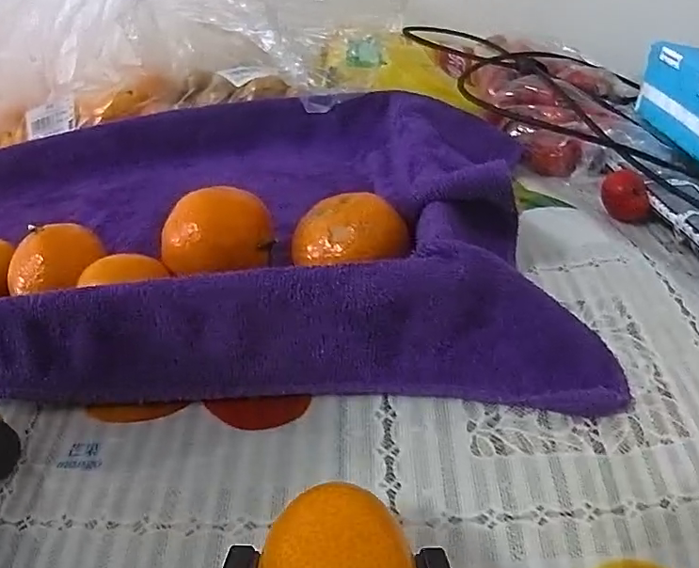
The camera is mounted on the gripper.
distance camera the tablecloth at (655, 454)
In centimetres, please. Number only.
15.2
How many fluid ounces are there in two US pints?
There are 32 US fluid ounces in two US pints.
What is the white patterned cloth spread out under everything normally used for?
Covering a table
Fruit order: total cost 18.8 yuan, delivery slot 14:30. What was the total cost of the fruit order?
The total cost of the fruit order was 18.8 yuan.
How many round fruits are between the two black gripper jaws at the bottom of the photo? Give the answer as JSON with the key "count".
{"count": 1}
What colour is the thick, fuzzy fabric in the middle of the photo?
Purple
